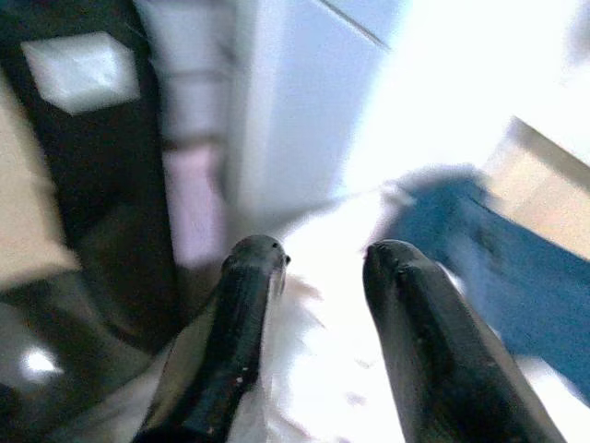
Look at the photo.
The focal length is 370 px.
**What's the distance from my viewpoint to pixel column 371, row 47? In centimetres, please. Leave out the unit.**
25.4

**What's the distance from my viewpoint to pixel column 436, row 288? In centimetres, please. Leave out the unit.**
7.1

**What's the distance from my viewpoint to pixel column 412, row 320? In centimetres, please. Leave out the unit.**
6.7

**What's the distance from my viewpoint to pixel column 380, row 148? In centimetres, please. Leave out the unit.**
31.1

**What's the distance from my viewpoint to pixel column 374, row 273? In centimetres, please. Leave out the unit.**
9.2

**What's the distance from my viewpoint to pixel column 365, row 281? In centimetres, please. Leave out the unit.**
10.2

